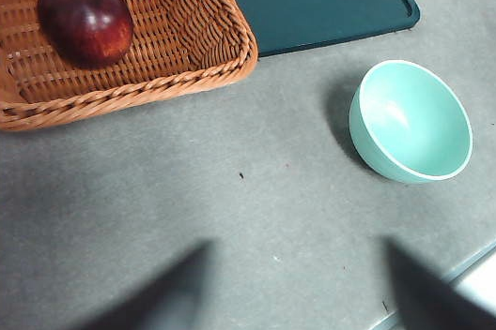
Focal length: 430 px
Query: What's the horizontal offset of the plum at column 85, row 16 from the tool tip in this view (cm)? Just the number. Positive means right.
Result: -14.1
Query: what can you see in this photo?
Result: a wicker basket, a dark red fruit, a bowl, a dark teal flat item, a grey surface and blurry gripper fingers
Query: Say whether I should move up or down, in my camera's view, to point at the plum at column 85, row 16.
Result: up
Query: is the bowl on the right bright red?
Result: no, it's mint green
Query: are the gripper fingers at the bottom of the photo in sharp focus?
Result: no, they're dark and very blurry.
